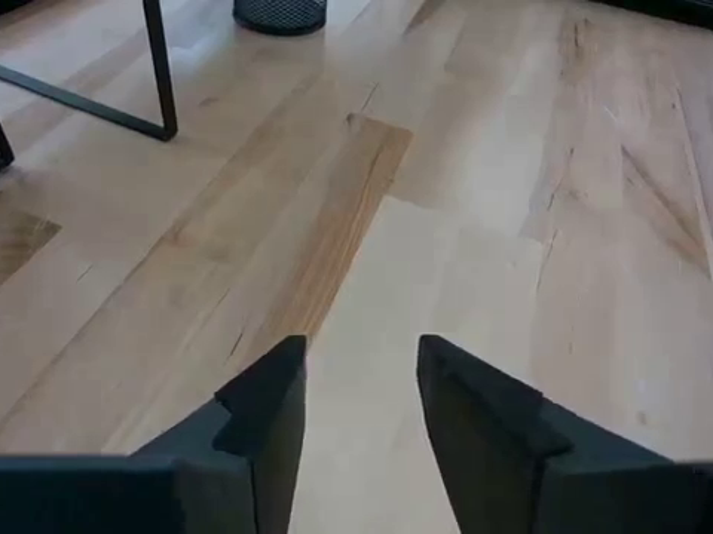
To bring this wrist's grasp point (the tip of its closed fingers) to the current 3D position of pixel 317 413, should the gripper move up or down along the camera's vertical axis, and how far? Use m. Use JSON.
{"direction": "down", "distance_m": 0.038}

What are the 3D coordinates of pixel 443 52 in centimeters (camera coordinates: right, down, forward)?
(7.3, -18.2, 41.5)

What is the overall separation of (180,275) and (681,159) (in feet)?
1.15

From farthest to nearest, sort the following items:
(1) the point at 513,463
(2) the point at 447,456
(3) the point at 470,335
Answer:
(3) the point at 470,335, (2) the point at 447,456, (1) the point at 513,463

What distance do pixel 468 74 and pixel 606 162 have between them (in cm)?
12.8

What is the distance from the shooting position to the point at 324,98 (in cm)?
34.2

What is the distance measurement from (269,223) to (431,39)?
0.895 feet

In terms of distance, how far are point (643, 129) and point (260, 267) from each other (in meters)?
0.32

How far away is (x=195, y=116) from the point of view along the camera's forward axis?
30.6 cm

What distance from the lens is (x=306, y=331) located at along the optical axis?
0.21m

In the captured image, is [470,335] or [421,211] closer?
[470,335]

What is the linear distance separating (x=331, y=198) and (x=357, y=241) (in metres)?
0.04

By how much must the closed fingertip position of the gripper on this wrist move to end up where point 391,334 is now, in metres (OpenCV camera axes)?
(0.014, 0.011, 0.110)

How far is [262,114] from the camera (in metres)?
0.32

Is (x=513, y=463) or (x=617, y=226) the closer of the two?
(x=513, y=463)

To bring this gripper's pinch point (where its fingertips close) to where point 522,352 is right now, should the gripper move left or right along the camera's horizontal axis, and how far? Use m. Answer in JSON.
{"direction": "right", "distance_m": 0.074}

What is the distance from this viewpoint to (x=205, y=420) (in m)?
0.07

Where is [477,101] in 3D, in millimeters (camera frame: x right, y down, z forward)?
(90, -125, 370)

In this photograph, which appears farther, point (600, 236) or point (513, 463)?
point (600, 236)

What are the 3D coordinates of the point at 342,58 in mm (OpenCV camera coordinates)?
(-12, -167, 385)

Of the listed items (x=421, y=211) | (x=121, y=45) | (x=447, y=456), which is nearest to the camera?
(x=447, y=456)

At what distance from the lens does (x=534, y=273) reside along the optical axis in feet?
0.85

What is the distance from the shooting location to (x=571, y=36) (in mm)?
475

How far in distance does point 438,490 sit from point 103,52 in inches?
14.30

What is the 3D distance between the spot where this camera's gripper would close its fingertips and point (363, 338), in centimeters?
10.7

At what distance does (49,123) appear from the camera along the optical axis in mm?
280

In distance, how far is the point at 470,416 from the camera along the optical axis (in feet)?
0.26
